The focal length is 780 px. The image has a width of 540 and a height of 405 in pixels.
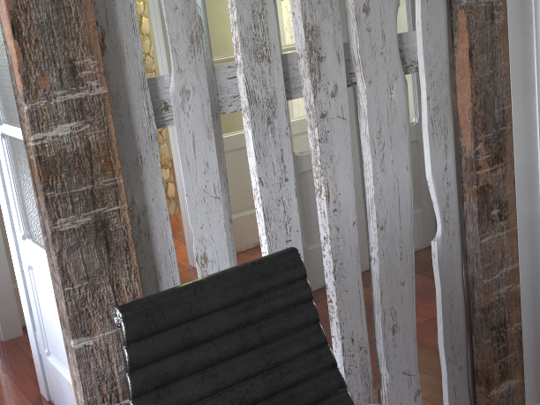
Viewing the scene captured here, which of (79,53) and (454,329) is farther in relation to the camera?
(454,329)

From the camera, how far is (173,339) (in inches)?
59.4

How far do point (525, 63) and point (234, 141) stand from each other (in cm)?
249

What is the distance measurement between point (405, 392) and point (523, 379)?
509 millimetres

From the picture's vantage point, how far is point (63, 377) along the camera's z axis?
3.03m

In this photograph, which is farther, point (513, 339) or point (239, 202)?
point (239, 202)

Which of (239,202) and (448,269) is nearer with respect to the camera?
(448,269)

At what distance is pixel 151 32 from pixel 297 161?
4.07 metres

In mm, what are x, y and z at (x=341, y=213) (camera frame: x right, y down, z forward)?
(195, 29, 2136)

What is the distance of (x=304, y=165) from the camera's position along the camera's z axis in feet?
12.9

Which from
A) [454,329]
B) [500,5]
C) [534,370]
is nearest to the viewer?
[500,5]

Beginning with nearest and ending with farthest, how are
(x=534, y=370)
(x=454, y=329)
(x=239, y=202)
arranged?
(x=454, y=329), (x=534, y=370), (x=239, y=202)

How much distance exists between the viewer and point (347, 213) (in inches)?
84.6

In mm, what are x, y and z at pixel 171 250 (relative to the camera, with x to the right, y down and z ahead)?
(-233, 112, 1862)

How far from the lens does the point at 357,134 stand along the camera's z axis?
4118mm

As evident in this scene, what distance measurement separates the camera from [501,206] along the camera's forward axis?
244 cm

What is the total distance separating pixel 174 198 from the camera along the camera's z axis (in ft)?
19.1

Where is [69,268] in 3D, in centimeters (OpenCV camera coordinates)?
(-43, 14, 169)

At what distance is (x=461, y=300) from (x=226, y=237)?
910 millimetres

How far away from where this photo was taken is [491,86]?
7.64 ft

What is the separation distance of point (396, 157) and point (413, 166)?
2194 millimetres

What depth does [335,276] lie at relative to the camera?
2.16m

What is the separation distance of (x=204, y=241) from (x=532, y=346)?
1333mm
